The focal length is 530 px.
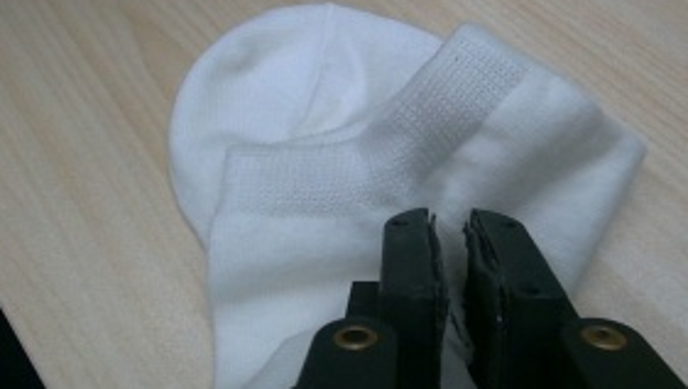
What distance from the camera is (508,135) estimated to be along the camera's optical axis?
0.090 metres

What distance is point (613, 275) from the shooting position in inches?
4.27

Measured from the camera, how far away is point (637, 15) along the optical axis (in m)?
0.135

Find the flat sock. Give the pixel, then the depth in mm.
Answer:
(304,111), 138 mm

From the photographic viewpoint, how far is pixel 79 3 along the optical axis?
170 millimetres

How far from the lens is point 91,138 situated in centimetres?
14.8

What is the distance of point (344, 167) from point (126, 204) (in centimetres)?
6.2

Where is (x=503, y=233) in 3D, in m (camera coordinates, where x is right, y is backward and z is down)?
(0.026, -0.083, 0.006)

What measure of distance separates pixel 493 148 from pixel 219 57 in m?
0.087

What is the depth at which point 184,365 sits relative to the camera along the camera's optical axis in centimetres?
11.7

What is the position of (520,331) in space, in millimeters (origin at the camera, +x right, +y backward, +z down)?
(23, -68, 18)

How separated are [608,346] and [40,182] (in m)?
0.139

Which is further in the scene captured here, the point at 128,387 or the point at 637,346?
the point at 128,387

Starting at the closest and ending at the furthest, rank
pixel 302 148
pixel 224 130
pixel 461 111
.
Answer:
pixel 461 111, pixel 302 148, pixel 224 130

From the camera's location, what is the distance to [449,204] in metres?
0.097

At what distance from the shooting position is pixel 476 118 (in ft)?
0.295

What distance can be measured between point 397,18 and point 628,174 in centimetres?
7.4

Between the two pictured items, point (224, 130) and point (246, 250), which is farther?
point (224, 130)
